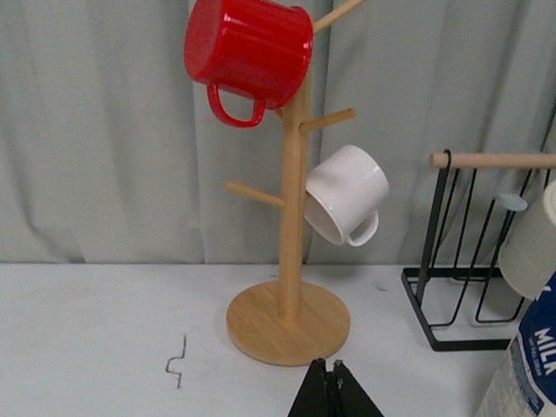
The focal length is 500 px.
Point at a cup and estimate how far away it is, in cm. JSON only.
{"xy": [349, 184], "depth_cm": 43.7}
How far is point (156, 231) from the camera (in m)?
0.57
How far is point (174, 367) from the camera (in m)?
0.46
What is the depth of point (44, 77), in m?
0.45
